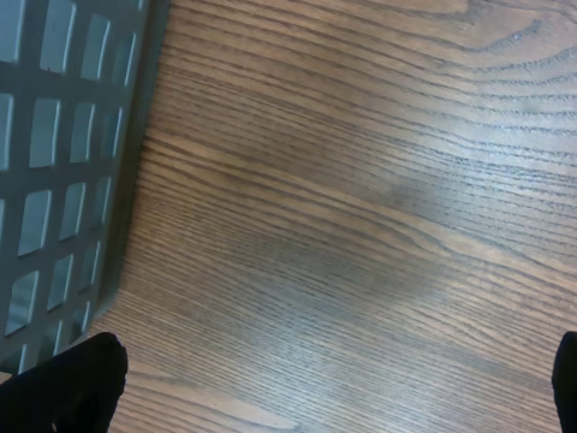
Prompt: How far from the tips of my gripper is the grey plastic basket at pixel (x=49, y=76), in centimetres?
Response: 14.1 centimetres.

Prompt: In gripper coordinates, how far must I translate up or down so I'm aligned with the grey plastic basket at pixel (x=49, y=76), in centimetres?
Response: Up: 5.6 centimetres.

